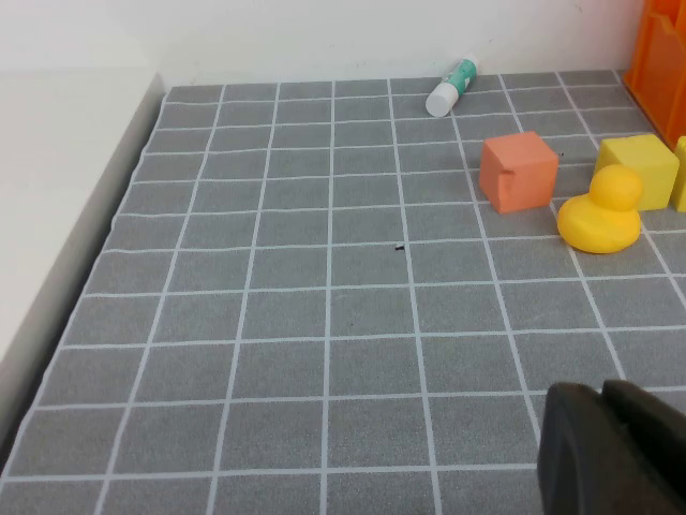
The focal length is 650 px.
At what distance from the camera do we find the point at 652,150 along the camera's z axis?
443mm

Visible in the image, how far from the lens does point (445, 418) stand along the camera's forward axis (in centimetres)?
33.6

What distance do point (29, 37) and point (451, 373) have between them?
0.53 m

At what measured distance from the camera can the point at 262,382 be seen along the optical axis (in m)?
0.36

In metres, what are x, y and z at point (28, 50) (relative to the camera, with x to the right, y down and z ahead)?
(-0.301, -0.207, 0.633)

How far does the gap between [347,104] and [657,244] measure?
298 millimetres

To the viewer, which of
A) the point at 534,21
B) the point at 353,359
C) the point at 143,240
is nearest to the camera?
the point at 353,359

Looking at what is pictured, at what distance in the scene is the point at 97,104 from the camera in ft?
1.97

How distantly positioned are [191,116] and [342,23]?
0.16m

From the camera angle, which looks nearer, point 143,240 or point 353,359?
point 353,359

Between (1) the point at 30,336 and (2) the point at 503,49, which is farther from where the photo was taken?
(2) the point at 503,49

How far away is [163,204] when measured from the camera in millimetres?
498

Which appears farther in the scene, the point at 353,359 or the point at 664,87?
the point at 664,87

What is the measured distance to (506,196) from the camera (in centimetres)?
46.4

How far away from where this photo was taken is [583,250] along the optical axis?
0.43 metres

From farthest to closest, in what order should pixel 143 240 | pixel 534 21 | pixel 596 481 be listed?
pixel 534 21
pixel 143 240
pixel 596 481

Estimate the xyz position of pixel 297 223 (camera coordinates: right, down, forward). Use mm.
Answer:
(-30, -29, 470)

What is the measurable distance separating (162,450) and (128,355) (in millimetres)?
73

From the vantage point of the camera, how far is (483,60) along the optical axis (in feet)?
2.04

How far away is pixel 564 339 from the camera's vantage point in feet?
1.23

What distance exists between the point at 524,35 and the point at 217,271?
0.38 meters

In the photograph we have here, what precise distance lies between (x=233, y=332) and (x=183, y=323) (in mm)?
33

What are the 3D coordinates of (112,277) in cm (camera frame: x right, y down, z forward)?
(-15.2, 0.9, 43.7)
